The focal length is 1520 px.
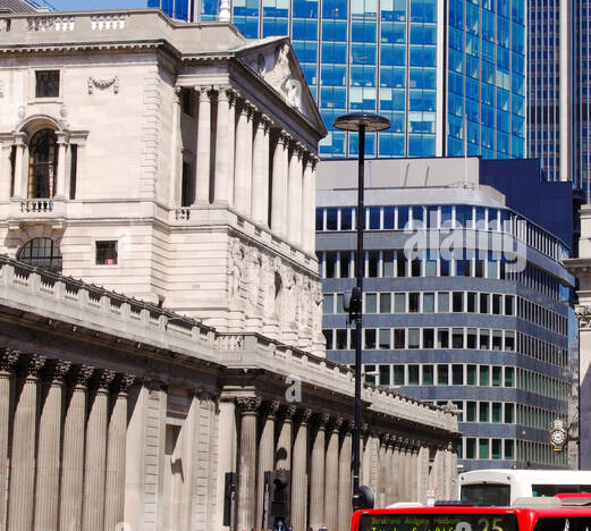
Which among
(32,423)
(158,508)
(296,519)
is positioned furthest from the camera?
(296,519)

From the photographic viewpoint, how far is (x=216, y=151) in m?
76.9

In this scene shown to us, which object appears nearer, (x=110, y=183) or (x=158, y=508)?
(x=158, y=508)

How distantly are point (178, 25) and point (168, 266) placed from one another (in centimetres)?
1231

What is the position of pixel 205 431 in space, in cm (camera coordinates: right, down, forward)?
(-376, 705, 6526)

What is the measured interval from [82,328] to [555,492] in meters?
32.9

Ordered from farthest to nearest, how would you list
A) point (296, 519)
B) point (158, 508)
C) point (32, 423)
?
point (296, 519) > point (158, 508) > point (32, 423)

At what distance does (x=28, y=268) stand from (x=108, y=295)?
558cm

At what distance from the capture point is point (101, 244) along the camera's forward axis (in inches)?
2896

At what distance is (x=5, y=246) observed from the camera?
244ft

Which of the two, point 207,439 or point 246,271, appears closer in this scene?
point 207,439

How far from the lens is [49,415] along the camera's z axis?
50.8 m

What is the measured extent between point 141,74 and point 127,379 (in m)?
21.0

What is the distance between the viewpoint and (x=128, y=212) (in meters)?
73.1

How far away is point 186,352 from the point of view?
62.4 metres

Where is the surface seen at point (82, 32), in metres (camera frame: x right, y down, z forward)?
(-10.00, -11.03, 73.92)

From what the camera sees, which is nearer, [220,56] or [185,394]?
[185,394]

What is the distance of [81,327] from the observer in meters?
52.1

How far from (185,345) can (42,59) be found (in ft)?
62.8

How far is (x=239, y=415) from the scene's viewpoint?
67.1m

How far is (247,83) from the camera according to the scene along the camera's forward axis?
79138 mm

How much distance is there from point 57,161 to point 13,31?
6710 millimetres

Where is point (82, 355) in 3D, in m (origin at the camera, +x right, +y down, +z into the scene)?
(-7.20, 3.08, 52.92)
